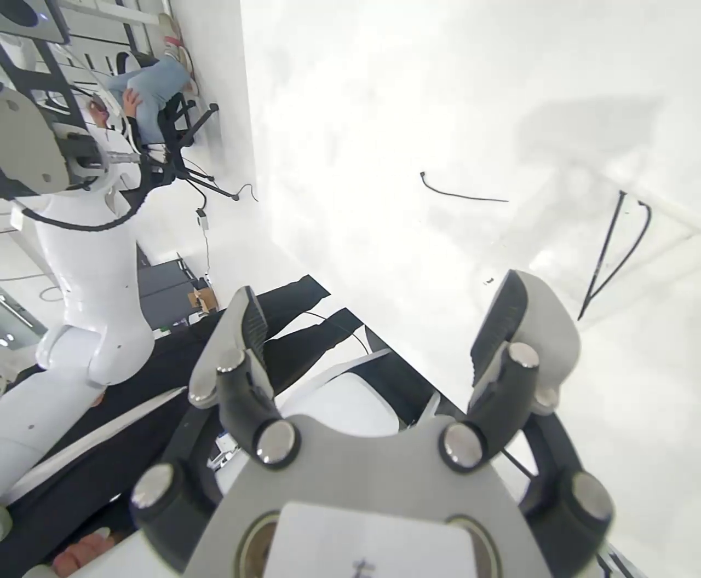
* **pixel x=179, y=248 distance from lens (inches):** 159.2
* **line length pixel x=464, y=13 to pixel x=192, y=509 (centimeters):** 31.0
